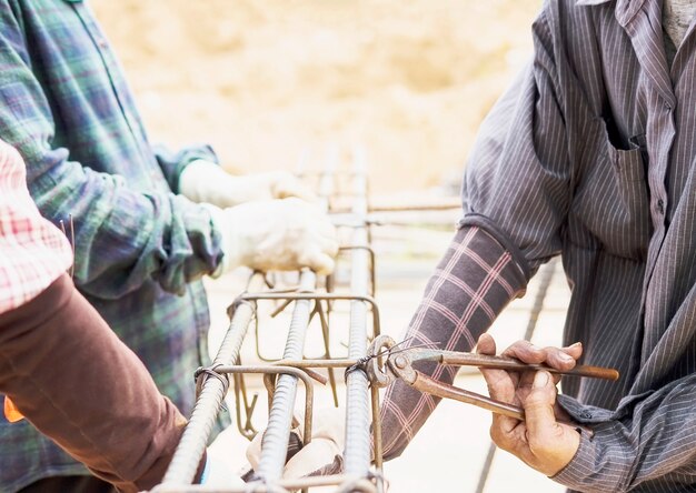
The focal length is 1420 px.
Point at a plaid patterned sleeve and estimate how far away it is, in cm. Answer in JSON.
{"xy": [450, 322], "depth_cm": 163.6}
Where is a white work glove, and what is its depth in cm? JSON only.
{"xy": [237, 185], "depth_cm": 199.1}
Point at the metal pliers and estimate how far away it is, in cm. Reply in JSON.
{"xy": [405, 371], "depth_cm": 141.2}
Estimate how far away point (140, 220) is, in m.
1.73
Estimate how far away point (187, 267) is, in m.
1.78
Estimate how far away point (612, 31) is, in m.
1.58
